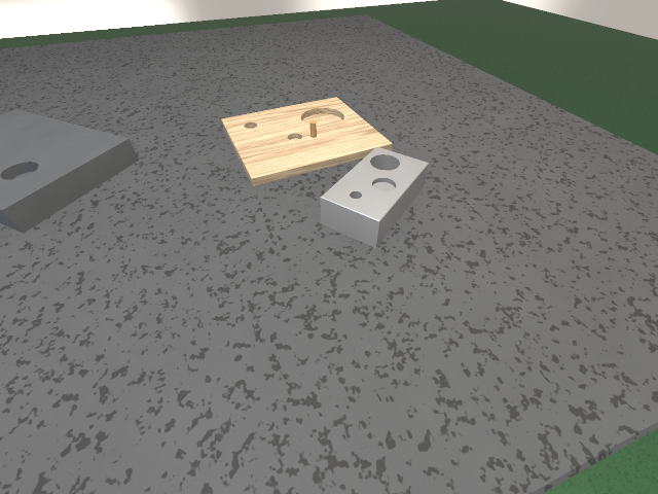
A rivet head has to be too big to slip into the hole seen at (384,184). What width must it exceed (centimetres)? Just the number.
1.8
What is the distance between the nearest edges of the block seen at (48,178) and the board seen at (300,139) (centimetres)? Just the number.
8.8
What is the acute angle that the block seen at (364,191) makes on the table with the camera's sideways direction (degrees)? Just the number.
56
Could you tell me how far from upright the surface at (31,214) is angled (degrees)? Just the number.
0
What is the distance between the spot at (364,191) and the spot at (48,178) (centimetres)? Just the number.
24.4
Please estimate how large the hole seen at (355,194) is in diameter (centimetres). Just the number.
0.9
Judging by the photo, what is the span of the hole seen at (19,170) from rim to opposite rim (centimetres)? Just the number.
2.6
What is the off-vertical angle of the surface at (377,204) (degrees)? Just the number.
90
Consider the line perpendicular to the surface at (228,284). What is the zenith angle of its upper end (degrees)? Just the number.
0
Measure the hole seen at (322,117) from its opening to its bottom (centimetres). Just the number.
0.7
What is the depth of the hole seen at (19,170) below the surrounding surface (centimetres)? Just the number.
0.9
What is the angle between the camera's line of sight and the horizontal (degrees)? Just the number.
46
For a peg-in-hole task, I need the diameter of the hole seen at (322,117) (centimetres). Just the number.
4.8
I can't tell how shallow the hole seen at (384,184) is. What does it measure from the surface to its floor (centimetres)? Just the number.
0.4
